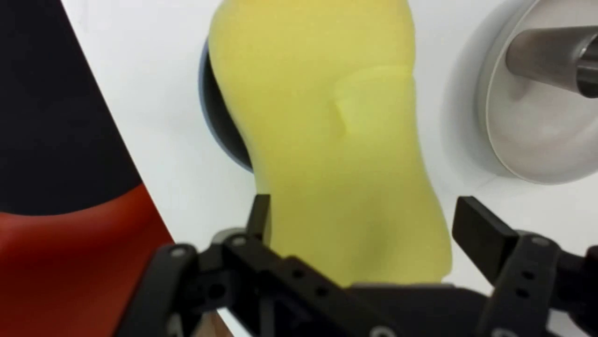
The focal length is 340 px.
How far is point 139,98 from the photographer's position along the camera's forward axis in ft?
1.024

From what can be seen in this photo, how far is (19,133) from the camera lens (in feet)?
1.933

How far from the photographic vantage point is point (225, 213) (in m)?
0.374

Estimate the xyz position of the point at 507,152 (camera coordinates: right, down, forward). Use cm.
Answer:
(23.7, -1.8, 39.1)

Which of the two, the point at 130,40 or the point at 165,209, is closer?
the point at 130,40

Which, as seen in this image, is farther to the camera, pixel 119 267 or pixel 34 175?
pixel 34 175

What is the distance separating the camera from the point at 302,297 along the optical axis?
8.3cm

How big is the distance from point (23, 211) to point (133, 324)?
2.448 feet

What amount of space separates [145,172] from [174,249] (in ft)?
0.851

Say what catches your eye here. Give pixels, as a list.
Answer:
- sponge [322, 140]

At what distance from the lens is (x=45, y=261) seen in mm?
630

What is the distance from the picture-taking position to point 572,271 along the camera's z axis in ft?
0.362

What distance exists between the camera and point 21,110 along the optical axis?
0.575m

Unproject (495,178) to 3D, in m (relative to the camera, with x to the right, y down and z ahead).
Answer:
(0.238, 0.012, 0.417)

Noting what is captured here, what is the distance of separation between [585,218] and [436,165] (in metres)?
0.256

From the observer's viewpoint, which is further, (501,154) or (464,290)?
(501,154)

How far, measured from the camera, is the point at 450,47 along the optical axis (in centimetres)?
34.4

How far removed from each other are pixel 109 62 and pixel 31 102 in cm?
39.6
